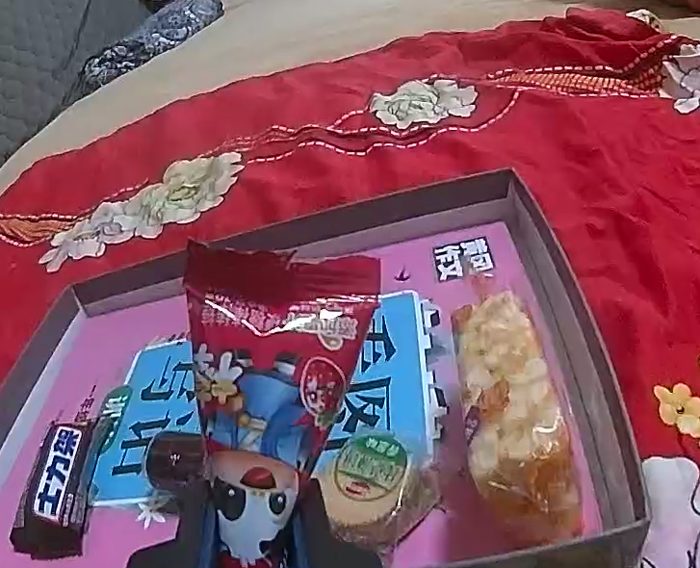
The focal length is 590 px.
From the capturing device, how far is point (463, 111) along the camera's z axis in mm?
467

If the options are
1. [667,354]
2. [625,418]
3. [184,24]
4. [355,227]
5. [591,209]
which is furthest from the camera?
[184,24]

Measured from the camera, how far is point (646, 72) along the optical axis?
16.71 inches

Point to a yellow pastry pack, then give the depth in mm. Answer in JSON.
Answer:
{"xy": [514, 414], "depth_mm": 166}

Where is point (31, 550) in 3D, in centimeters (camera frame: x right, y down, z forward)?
(-14.4, 12.2, 22.3)

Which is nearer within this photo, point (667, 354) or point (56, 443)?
point (667, 354)

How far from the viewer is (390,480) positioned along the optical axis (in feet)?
0.62

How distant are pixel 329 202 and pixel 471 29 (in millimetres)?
415

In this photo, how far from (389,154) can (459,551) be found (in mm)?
316

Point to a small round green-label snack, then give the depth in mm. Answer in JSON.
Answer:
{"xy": [375, 481], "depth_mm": 191}

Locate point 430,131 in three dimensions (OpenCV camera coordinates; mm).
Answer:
(65, -119, 450)

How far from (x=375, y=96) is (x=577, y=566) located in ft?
1.48

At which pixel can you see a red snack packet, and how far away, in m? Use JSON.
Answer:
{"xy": [278, 385], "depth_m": 0.108}

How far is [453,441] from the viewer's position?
0.736 feet

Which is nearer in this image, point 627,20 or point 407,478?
point 407,478

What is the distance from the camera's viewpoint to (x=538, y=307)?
26.9cm

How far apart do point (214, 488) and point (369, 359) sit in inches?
6.97

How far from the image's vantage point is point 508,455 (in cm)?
15.7

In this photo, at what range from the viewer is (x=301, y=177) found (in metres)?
0.45

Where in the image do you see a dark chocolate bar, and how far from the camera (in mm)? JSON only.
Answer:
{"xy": [57, 491], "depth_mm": 234}

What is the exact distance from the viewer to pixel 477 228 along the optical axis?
1.102 feet
